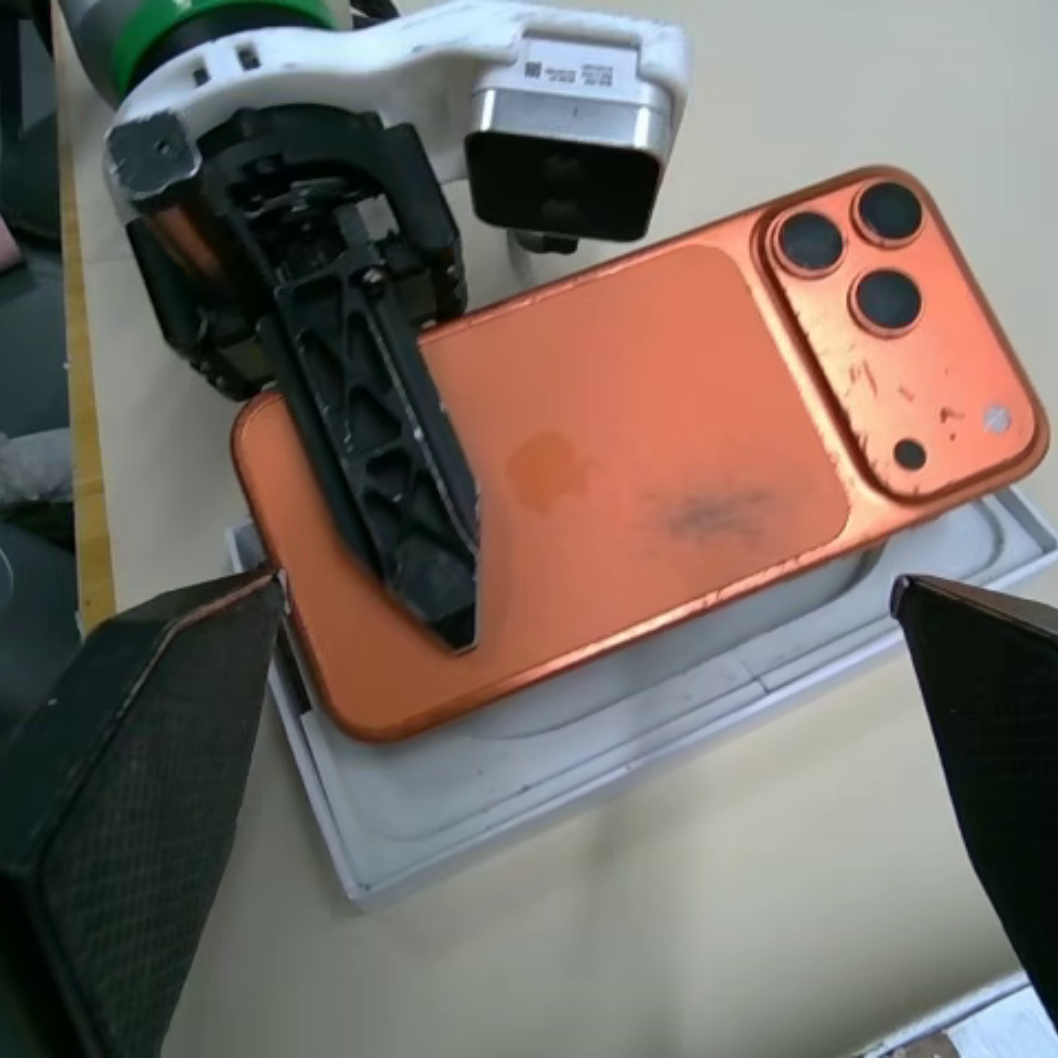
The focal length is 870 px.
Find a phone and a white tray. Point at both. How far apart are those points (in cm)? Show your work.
Phone: at (715, 413), depth ≈ 18.6 cm
White tray: at (413, 805), depth ≈ 19.4 cm
Gap in the image plane ≈ 10.9 cm
Depth gap = 19.4 - 18.6 = 0.8 cm
Straight-line distance = sqrt(gap in the image plane^2 + depth gap^2) = sqrt(10.9^2 + 0.8^2) = 10.9 cm
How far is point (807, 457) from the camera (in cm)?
18.6
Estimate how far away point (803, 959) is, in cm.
17.6
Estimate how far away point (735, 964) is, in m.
0.177
